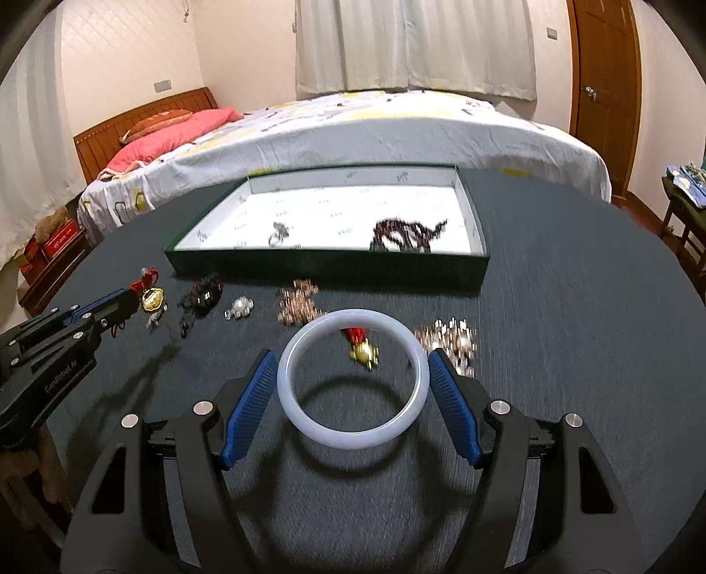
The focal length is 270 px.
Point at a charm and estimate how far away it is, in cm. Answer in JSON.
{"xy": [364, 351], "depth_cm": 17.4}
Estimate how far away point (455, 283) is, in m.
0.209
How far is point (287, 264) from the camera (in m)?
0.229
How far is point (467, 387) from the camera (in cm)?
8.6
